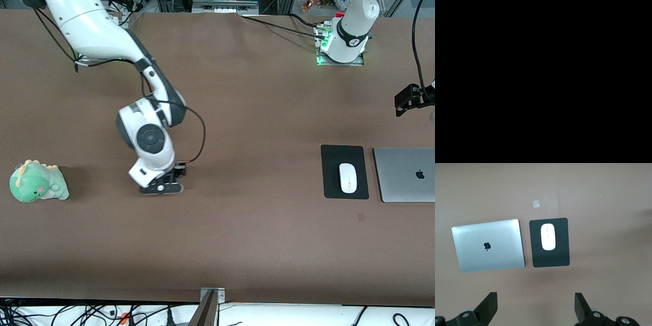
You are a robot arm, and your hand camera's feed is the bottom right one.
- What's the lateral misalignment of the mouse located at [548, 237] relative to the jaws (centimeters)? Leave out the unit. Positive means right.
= +2.6
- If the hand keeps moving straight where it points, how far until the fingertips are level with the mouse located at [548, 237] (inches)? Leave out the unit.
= 16.1
